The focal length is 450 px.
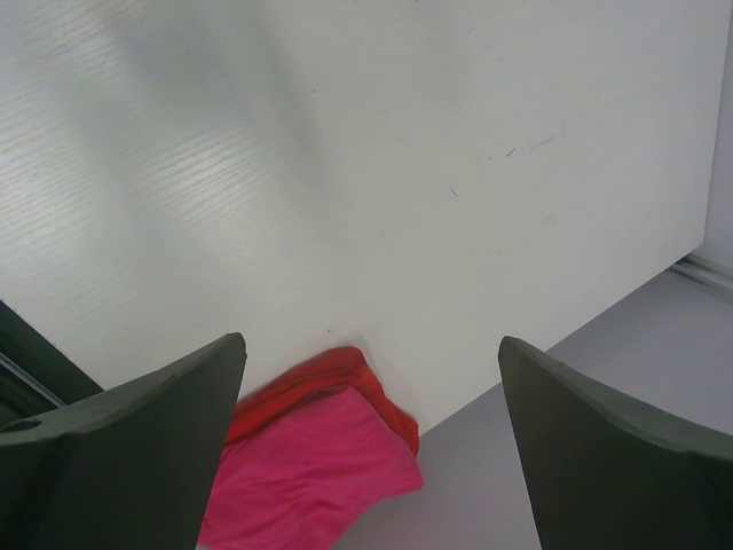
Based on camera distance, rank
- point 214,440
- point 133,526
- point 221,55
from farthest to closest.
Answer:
point 221,55, point 214,440, point 133,526

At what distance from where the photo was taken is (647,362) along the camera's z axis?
58.4 cm

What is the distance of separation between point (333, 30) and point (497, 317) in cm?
35.2

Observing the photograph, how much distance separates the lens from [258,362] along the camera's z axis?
0.409m

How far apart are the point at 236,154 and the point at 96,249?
4.59 inches

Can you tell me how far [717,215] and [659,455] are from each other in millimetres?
682

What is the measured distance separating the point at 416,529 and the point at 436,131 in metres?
0.447

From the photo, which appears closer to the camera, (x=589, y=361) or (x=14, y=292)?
(x=14, y=292)

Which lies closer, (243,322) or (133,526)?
(133,526)

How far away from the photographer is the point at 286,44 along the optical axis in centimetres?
29.6

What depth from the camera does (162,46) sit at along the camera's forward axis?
0.883 feet

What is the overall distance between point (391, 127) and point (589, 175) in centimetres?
24.9

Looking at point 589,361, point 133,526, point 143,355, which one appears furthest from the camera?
point 589,361

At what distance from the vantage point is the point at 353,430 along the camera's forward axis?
430mm

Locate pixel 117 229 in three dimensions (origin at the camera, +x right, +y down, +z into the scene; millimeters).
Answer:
(-173, -36, 306)

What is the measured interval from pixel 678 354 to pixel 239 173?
0.586 metres

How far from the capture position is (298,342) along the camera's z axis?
1.367 ft

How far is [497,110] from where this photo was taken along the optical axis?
389 millimetres

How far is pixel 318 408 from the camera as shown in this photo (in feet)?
1.341

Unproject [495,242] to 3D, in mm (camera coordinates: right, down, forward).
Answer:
(131, -40, 462)

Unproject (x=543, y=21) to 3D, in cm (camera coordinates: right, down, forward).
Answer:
(14.5, -21.5, 36.7)

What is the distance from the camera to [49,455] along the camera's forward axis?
0.062m
